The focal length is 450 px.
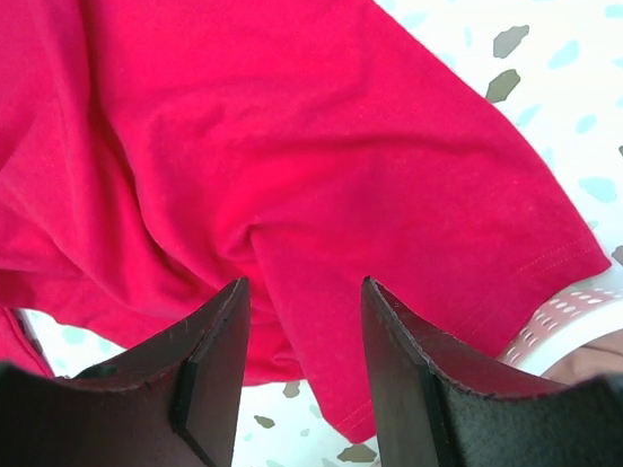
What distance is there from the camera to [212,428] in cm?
9.3

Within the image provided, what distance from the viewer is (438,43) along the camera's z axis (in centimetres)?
24.0

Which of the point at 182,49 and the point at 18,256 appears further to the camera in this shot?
the point at 18,256

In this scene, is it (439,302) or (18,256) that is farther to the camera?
(18,256)

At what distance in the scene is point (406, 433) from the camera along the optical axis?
8.2cm

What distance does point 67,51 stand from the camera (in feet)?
0.818

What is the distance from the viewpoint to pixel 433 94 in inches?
9.42

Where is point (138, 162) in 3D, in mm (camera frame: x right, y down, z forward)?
(-103, -42, 262)

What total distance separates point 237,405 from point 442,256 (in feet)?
0.544

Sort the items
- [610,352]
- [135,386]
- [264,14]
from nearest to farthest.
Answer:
[135,386], [610,352], [264,14]

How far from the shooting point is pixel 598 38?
22.4cm

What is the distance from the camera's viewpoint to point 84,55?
259 mm

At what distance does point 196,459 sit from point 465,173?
20.9 centimetres

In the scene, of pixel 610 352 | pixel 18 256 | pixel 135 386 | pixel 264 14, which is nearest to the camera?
pixel 135 386

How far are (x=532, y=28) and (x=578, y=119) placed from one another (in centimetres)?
5.3

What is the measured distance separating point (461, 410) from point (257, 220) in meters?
0.209

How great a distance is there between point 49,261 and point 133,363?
0.901 feet

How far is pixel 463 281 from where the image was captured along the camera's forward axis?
255 mm

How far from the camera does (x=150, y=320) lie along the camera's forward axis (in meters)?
0.310

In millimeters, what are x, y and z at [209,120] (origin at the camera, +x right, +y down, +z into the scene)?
(-60, -67, 261)

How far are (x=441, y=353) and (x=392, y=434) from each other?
0.081 ft

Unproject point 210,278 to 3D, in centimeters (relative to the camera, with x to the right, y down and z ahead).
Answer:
(-6.1, 2.7, 26.7)
